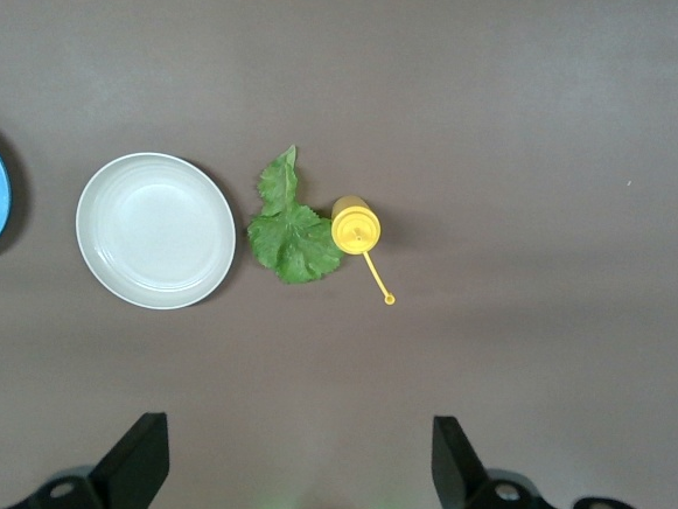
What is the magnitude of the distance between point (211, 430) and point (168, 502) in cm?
14.7

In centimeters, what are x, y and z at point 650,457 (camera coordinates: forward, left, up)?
(65.9, -45.9, -29.9)

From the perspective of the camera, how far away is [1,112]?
0.548 m

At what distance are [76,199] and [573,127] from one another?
0.630 metres

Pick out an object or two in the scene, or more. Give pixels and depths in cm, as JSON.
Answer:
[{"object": "beige plate", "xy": [155, 229], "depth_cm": 57.6}, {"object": "yellow mustard bottle", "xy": [357, 224], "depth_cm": 43.4}, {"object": "lettuce leaf", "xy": [291, 224], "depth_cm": 56.4}]

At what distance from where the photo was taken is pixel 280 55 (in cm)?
53.5

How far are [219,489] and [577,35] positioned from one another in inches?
30.58

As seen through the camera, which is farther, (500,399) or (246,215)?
(500,399)

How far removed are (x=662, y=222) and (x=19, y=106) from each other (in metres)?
0.821

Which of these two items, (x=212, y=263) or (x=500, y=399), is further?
(x=500, y=399)

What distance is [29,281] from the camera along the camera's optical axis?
0.596 meters

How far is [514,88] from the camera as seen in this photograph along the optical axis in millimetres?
544

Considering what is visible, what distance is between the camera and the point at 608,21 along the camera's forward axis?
1.733 ft

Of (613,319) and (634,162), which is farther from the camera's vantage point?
(613,319)

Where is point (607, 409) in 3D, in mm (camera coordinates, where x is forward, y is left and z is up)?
(641, -384, -222)

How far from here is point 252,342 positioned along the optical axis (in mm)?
617

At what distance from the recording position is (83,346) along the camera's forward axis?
617 millimetres

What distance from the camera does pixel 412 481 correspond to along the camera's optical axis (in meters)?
0.667
